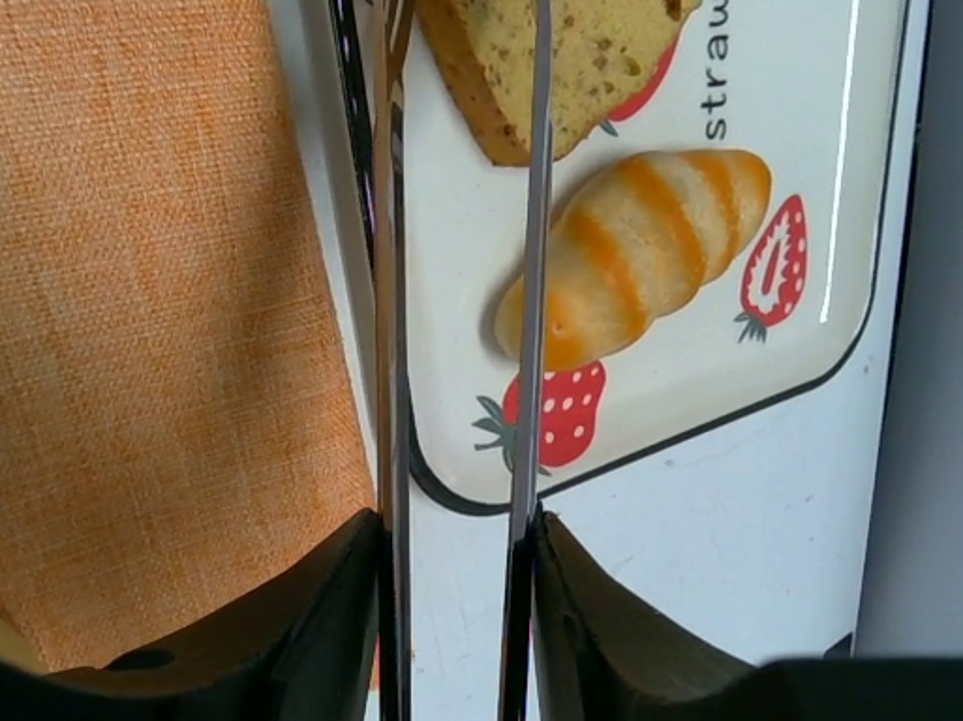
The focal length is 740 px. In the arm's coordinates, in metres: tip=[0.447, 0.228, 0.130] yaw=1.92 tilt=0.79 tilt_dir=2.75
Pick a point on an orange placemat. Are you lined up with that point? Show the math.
Orange placemat: pixel (124, 436)
Where the gripper would land if it went straight down: (291, 411)
Error right in the image ≈ -0.046 m
Error up in the image ≈ -0.001 m
Image right, in the arm's axes = (cos(yaw), sin(yaw)) = (cos(1.92), sin(1.92)) = (-0.342, 0.940)
Image up, in the arm's axes = (-sin(yaw), cos(yaw)) = (-0.940, -0.342)
Move = error right × image right + error up × image up = -0.046 × (-0.342, 0.940) + (-0.001) × (-0.940, -0.342) = (0.017, -0.043) m
New position = tip + move = (0.447, 0.228) + (0.017, -0.043) = (0.464, 0.185) m
Distance to move = √(0.017² + (-0.043)²) = 0.046 m
Lined up (within 0.02 m)? 0.046 ≥ 0.02, so no
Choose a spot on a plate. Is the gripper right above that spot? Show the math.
Plate: pixel (779, 70)
Where the gripper would land if it went straight down: (291, 411)
Error right in the image ≈ 0.221 m
Error up in the image ≈ 0.114 m
Image right, in the arm's axes = (cos(yaw), sin(yaw)) = (cos(1.92), sin(1.92)) = (-0.342, 0.940)
Image up, in the arm's axes = (-sin(yaw), cos(yaw)) = (-0.940, -0.342)
Move = error right × image right + error up × image up = 0.221 × (-0.342, 0.940) + 0.114 × (-0.940, -0.342) = (-0.183, 0.169) m
New position = tip + move = (0.447, 0.228) + (-0.183, 0.169) = (0.264, 0.397) m
Distance to move = √((-0.183)² + 0.169²) = 0.249 m
Lined up (within 0.02 m)? 0.249 ≥ 0.02, so no
